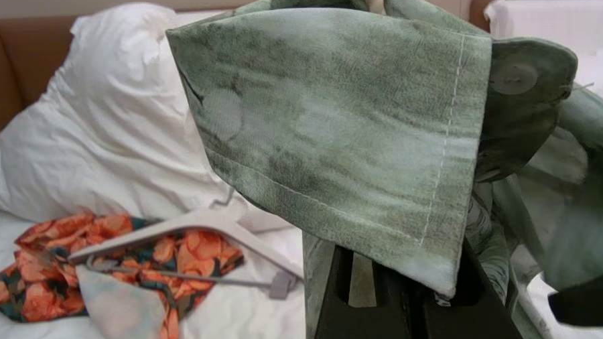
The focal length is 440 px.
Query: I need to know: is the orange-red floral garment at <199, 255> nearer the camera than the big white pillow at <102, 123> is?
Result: yes
